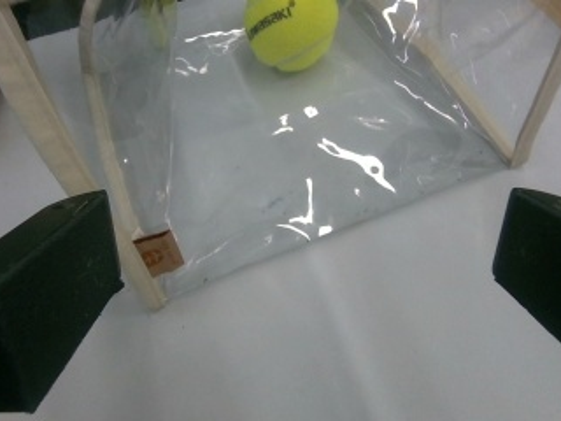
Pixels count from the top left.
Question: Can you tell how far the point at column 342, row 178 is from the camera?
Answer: 9.7 inches

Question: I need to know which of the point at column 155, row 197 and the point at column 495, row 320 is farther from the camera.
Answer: the point at column 155, row 197

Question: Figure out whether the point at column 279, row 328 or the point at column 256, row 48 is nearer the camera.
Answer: the point at column 279, row 328

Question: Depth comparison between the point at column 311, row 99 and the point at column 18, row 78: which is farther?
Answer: the point at column 311, row 99

